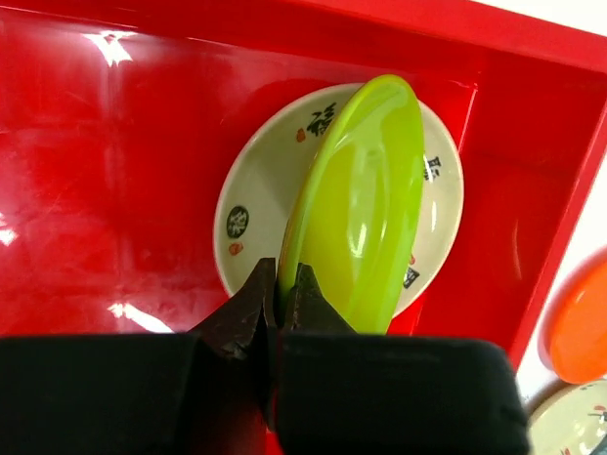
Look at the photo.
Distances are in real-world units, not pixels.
> Now find how far the spot at pixel (500, 171) is from the spot at pixel (472, 237). Reply in plain English.
The distance from the spot at pixel (472, 237) to the spot at pixel (500, 171) is 4.4 cm.
> Is the spot at pixel (367, 393) located more distant from the camera compared to the spot at pixel (500, 171)? Yes or no?
No.
> Give me the depth of the spot at pixel (580, 341). Reply in plain English.
Relative to the camera, the spot at pixel (580, 341) sits at a depth of 37.2 cm.
> Depth to the spot at pixel (472, 237), please. Reply in plain English.
From the lens, the spot at pixel (472, 237) is about 23.6 cm away.
> What's the z-distance of the spot at pixel (423, 225) from the camera? Reply in plain English.
Measured from the camera, the spot at pixel (423, 225) is 23.4 cm away.
